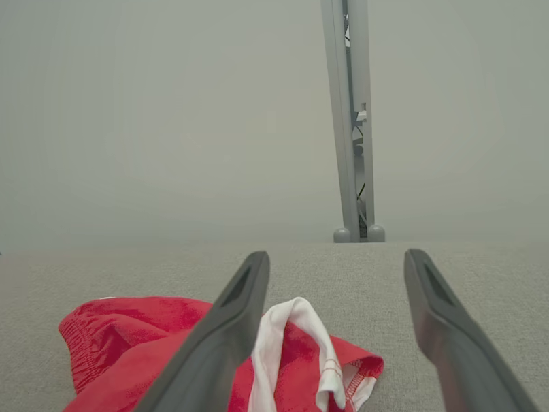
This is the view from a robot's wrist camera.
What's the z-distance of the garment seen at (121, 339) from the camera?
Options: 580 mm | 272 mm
272 mm
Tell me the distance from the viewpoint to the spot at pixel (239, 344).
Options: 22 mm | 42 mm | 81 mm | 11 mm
81 mm
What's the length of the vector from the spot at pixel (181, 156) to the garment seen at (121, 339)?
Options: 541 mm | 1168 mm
541 mm
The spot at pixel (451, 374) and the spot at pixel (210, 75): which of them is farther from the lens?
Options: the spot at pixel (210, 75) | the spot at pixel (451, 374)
the spot at pixel (210, 75)
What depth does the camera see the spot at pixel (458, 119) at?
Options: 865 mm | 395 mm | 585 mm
585 mm
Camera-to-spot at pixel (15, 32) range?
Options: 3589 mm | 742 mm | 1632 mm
742 mm
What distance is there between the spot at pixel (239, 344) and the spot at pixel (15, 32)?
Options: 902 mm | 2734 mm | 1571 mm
902 mm
